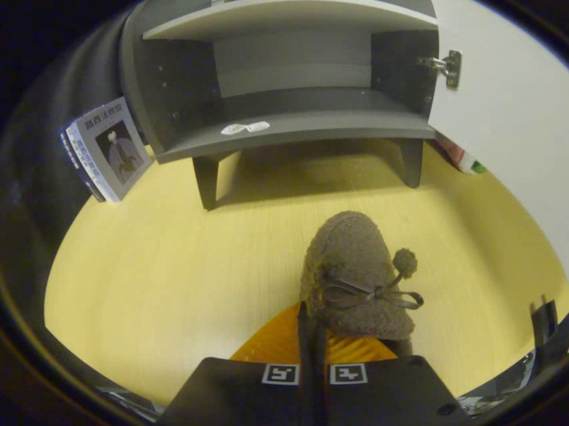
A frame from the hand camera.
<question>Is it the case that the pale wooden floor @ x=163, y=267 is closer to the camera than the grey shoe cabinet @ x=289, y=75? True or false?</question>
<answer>true</answer>
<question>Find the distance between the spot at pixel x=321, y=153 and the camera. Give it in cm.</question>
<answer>40.3 centimetres</answer>
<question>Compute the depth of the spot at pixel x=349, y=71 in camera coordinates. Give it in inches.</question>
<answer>15.3 inches</answer>
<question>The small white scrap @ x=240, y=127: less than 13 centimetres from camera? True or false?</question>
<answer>false</answer>
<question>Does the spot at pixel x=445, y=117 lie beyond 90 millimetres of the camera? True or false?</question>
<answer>true</answer>
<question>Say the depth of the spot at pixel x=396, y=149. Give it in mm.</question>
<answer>399 millimetres</answer>
